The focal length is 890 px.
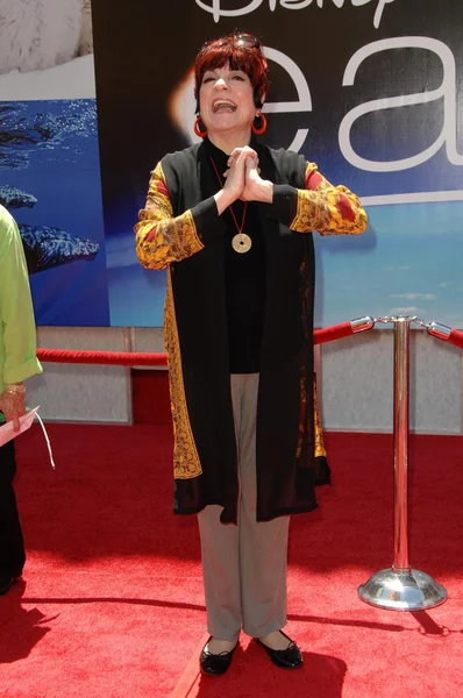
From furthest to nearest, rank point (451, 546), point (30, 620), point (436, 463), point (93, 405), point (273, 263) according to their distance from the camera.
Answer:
point (93, 405) > point (436, 463) > point (451, 546) > point (30, 620) > point (273, 263)

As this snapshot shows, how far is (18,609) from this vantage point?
3.59 m

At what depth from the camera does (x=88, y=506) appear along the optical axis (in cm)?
495

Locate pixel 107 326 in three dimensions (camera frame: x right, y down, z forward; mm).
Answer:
(-915, -168, 6586)

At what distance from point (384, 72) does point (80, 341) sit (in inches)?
117

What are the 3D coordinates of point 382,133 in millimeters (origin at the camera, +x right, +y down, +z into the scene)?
(1010, -1446, 5977)

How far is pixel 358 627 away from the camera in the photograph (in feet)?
10.8

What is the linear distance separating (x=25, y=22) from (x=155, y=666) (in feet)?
16.4

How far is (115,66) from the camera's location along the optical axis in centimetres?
623

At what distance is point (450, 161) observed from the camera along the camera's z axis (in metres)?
5.91

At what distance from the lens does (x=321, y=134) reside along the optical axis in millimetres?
6023

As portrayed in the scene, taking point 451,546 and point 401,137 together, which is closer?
point 451,546

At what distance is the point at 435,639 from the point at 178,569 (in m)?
1.25

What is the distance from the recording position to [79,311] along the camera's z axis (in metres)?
6.59

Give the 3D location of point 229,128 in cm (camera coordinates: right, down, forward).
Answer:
(-1, -67, 272)

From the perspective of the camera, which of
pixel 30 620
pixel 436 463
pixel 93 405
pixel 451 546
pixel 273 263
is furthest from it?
pixel 93 405

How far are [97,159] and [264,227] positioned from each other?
396 centimetres

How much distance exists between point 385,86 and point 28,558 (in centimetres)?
379

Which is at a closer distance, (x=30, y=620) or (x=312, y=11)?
(x=30, y=620)

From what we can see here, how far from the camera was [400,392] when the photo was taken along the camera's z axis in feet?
11.6

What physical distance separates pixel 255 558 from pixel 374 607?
0.84 meters

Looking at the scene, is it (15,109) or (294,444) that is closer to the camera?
(294,444)

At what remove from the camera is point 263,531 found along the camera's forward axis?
2.88 m
